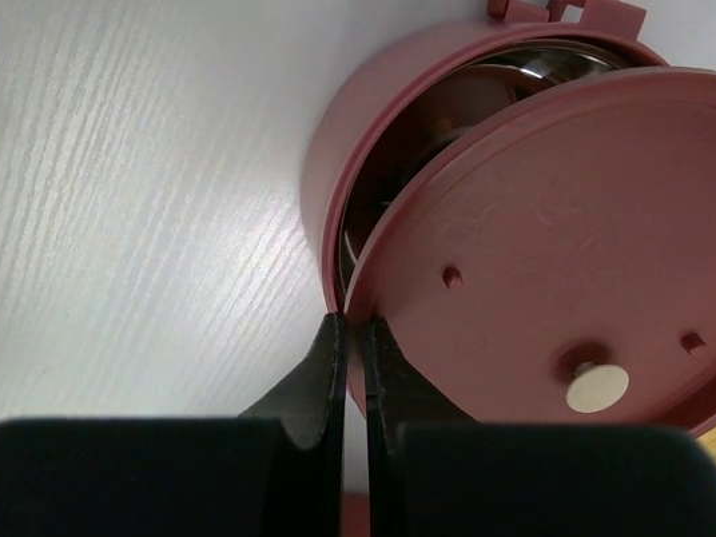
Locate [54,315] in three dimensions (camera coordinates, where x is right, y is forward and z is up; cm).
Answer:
(-12.8, 22.1, -2.0)

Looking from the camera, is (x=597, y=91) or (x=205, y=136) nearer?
(x=597, y=91)

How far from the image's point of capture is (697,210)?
0.454ft

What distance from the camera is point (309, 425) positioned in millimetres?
73

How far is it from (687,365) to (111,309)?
22.3 cm

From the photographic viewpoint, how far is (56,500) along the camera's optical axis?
0.032 m

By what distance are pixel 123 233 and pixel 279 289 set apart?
6.9 cm

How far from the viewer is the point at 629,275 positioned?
0.485 ft

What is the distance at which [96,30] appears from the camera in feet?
0.588

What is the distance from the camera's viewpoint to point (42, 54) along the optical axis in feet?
0.588

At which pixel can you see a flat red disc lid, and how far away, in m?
(579, 242), 0.139 m

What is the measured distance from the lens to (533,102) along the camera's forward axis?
11.4 cm

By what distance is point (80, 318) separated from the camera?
0.734 ft

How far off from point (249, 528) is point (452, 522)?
0.47 inches

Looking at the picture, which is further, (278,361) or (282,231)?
(278,361)

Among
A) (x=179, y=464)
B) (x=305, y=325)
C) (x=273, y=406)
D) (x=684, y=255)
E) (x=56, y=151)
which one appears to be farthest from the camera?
(x=305, y=325)

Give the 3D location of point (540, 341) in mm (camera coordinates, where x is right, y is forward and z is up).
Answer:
(55, 157, -22)

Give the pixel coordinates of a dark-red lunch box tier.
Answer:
[368, 135]

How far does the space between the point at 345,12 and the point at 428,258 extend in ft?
0.363
